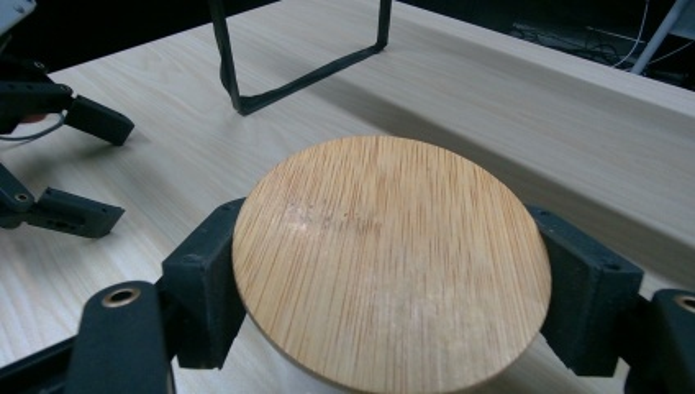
Q: Which of the spot at pixel x=279, y=192 and the spot at pixel x=499, y=100 is the camera farther from?
A: the spot at pixel x=499, y=100
Q: Based on this photo, what's the distance between the spot at pixel x=466, y=263 and the round bamboo lid at x=392, y=263 (centimeters)?
A: around 1.5 centimeters
Q: Is it the spot at pixel x=545, y=151 or the round bamboo lid at x=392, y=263 that's closer to the camera?
A: the round bamboo lid at x=392, y=263
Q: How much extra distance from the camera does the spot at pixel x=49, y=256 have compared with the spot at pixel x=572, y=334 (centimeters)?
A: around 13.7 centimeters
Q: Could you tell me how far apart the spot at pixel x=49, y=256 and the spot at pixel x=377, y=258 really are (centimeters)?
A: around 22.6 centimeters
Q: From where this photo was taken, how far away is the spot at pixel x=377, y=258 (centimeters)?
A: around 7.4 centimeters
